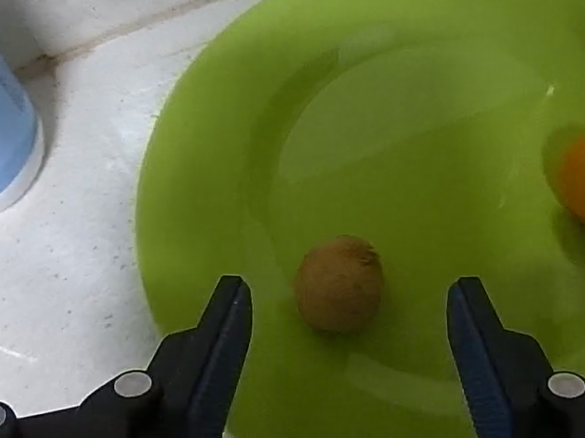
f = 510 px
Quick one: is the tan round fruit near (x=338, y=279) under 1.3 centimeters wide? Write 1 for yes and 0 for no.
0
Which is at a greater distance from the camera, the green plate or the tan round fruit near (x=338, y=279)? Use a full sentence.
Of the green plate and the tan round fruit near (x=338, y=279), the more remote from the camera is the green plate.
